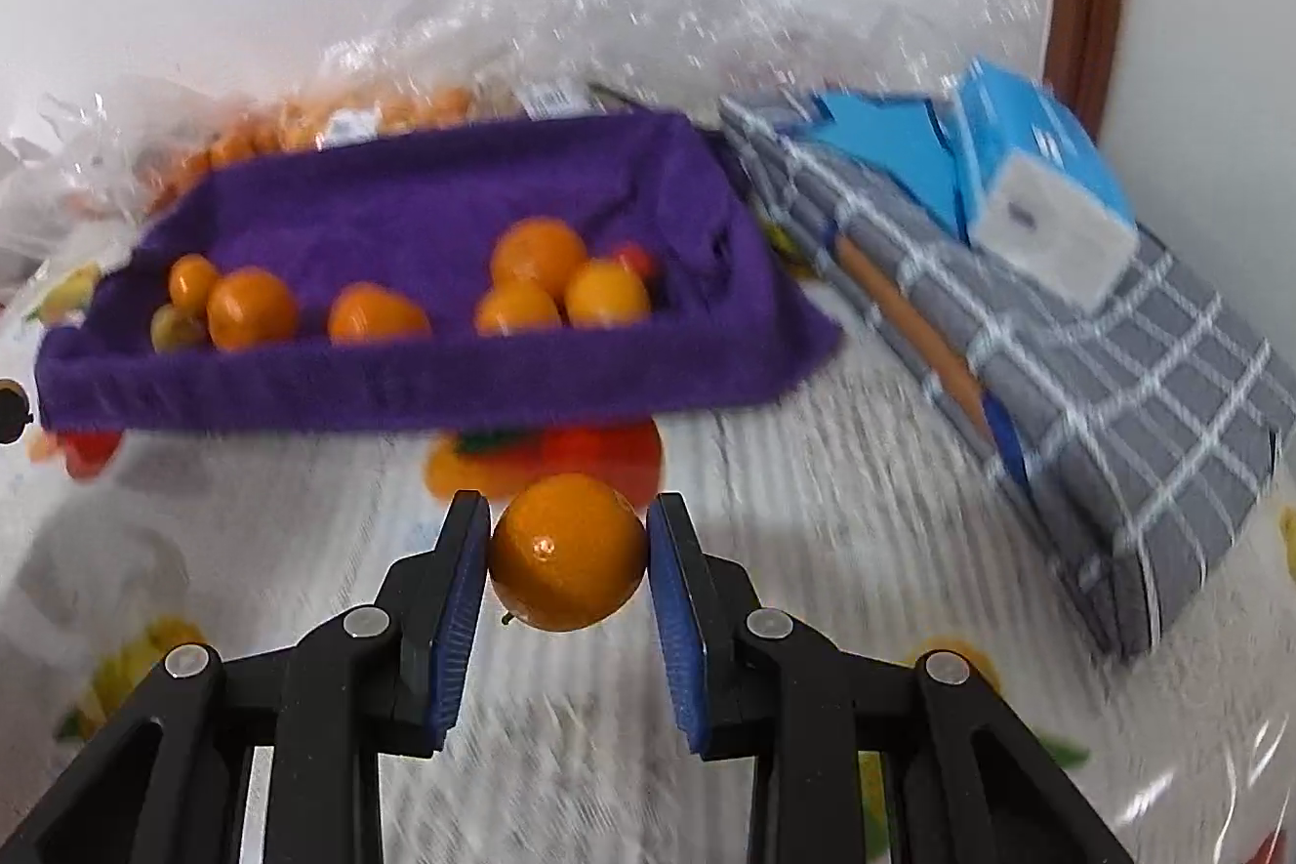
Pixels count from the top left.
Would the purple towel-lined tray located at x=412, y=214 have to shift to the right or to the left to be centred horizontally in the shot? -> right
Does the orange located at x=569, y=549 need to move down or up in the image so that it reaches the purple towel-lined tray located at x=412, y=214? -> up
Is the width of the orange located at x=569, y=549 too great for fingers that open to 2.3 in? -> no
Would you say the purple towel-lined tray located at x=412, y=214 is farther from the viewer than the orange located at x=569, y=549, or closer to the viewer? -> farther
